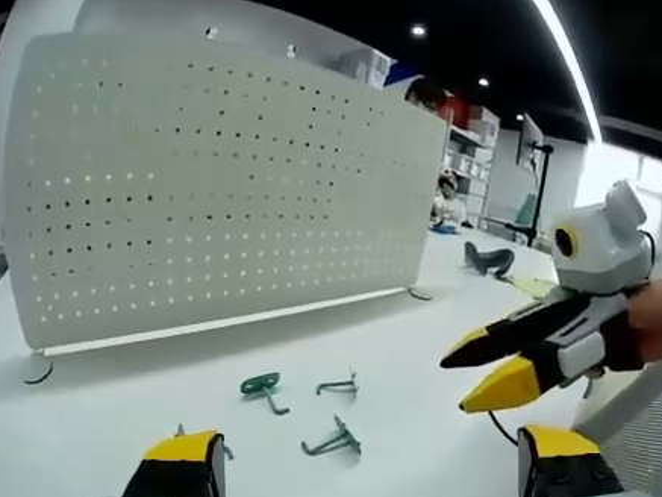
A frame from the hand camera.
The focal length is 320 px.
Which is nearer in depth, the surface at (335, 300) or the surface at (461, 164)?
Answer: the surface at (335, 300)
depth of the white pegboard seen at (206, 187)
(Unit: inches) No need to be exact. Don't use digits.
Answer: fourteen inches
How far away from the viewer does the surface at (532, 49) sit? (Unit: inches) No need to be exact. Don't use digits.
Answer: one hundred six inches
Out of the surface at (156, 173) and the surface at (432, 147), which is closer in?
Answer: the surface at (156, 173)
